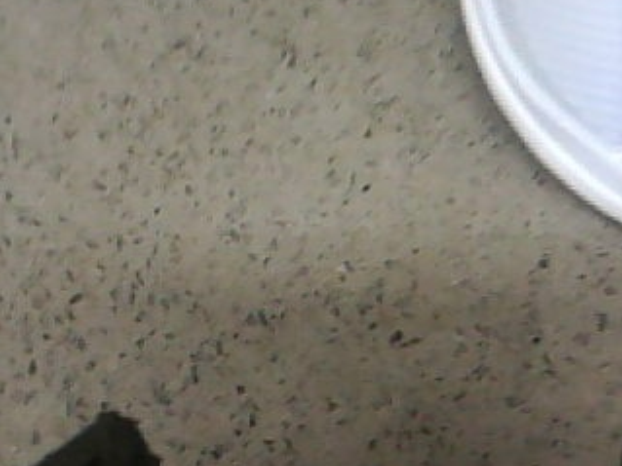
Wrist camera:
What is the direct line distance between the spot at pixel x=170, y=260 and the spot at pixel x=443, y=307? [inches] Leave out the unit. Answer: 2.7
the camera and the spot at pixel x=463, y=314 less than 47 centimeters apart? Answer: Yes
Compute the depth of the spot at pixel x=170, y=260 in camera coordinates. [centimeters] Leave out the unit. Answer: 24.1
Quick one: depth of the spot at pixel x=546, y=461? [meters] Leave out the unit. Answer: 0.217
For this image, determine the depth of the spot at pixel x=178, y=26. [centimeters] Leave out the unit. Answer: 26.3
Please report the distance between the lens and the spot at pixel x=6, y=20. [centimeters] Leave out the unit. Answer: 26.7
